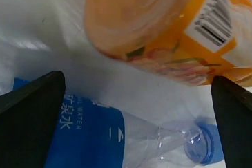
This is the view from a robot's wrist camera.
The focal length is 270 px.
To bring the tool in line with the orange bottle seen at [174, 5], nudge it right.
